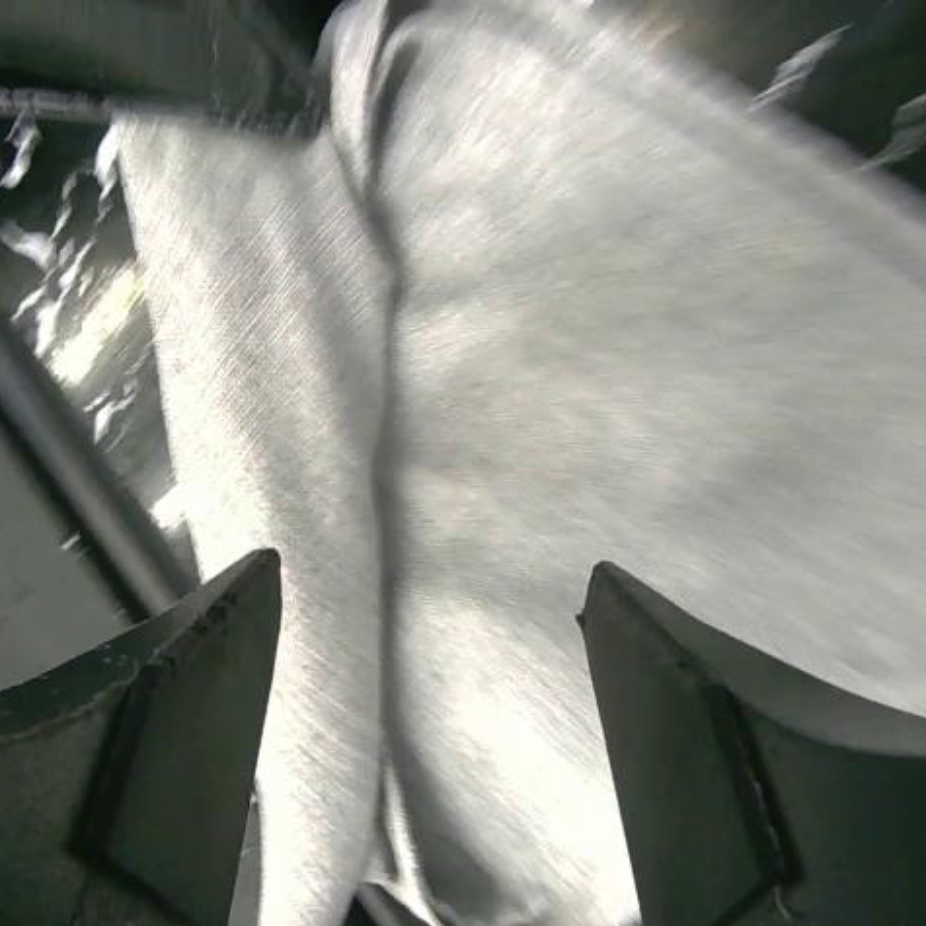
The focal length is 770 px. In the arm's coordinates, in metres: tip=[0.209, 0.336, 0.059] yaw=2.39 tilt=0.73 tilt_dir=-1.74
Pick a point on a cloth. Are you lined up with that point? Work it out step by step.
Cloth: at (562, 312)
Where the gripper would land if it went straight down: (509, 508)
Gap right in the image ~ 0.012 m
Gap up in the image ~ 0.048 m
Image right, in the arm's axes = (cos(yaw), sin(yaw)) = (cos(2.39), sin(2.39)) = (-0.731, 0.683)
Image up, in the arm's axes = (-sin(yaw), cos(yaw)) = (-0.683, -0.731)
Move = gap right * image right + gap up * image up = 0.012 * (-0.731, 0.683) + 0.048 * (-0.683, -0.731) = (-0.042, -0.027) m
New position = tip + move = (0.209, 0.336) + (-0.042, -0.027) = (0.167, 0.309) m
Distance to move = sqrt((-0.042)**2 + (-0.027)**2) = 0.050 m
Lined up (within 0.02 m)? 0.050 >= 0.02, so no
